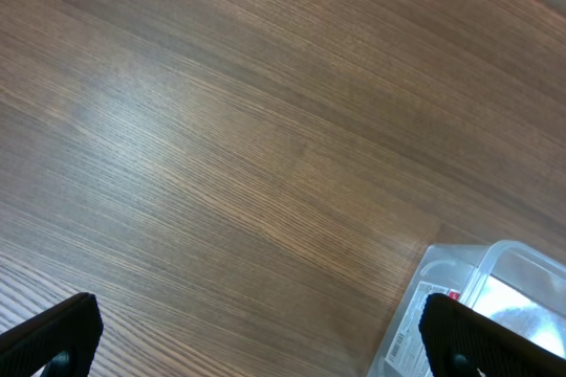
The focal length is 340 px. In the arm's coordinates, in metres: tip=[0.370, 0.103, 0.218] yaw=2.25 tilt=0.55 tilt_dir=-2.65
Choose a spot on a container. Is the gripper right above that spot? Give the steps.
Container: pixel (508, 282)
Going straight down, the gripper lands at: (235, 245)
Offset right in the image ~ 0.287 m
Offset up in the image ~ -0.040 m
Image right, in the arm's axes = (cos(yaw), sin(yaw)) = (cos(2.25), sin(2.25)) = (-0.628, 0.778)
Image up, in the arm's axes = (-sin(yaw), cos(yaw)) = (-0.778, -0.628)
Move = offset right * image right + offset up * image up = 0.287 * (-0.628, 0.778) + (-0.040) * (-0.778, -0.628) = (-0.149, 0.248) m
Target = tip + move = (0.370, 0.103) + (-0.149, 0.248) = (0.221, 0.351) m
Distance to move = sqrt((-0.149)**2 + 0.248**2) = 0.289 m
Lined up (within 0.02 m)? 0.289 >= 0.02, so no
